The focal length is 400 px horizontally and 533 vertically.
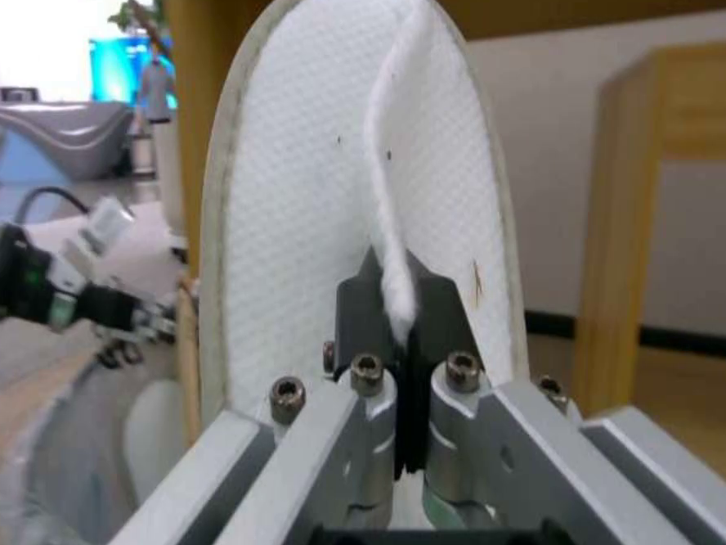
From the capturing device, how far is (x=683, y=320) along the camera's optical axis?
3.322 ft

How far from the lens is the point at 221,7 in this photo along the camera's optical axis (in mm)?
716

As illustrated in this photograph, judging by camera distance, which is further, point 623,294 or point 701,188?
point 701,188

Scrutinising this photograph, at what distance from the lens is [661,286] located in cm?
102.0

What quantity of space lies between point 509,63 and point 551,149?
208 millimetres

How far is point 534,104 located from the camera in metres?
1.074

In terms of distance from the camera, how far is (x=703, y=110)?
16.94 inches

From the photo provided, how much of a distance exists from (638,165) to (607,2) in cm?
36.8

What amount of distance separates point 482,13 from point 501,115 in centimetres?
35.5

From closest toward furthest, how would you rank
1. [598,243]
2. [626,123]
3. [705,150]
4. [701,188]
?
[705,150]
[626,123]
[598,243]
[701,188]

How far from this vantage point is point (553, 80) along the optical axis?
1.047 m

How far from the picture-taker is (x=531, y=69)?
1060 mm

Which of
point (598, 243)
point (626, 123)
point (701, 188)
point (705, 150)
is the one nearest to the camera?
point (705, 150)

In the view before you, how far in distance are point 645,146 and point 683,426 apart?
1.148 feet

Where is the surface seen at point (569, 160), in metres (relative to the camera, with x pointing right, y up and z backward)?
(0.552, 0.224, -1.066)

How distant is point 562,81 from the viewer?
1.039 meters

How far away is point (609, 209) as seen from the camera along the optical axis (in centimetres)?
62.4

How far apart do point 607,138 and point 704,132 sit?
0.809 feet

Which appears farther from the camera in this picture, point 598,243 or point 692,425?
point 598,243

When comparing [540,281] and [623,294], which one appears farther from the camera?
[540,281]

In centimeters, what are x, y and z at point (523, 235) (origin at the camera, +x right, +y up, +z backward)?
(46.1, 8.0, -114.6)

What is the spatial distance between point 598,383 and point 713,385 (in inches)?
9.86

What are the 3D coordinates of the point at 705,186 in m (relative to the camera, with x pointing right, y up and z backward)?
(0.813, 0.154, -0.952)
